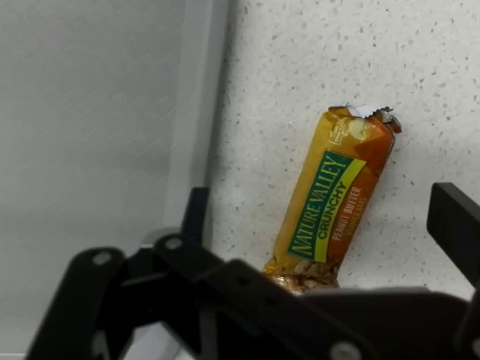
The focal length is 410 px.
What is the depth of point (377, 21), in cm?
22.8
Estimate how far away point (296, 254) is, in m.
0.241
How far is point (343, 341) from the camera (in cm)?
7.1
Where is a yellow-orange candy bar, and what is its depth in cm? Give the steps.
Location: (353, 141)
Endpoints: (297, 182), (364, 209)
Span in the image = √((364 − 297)² + (209 − 182)²) = 72 px
Actual span ≈ 4.1 cm
Distance = focal length × actual span / span in the image = 410 × 4.1 / 72 = 23.3 cm
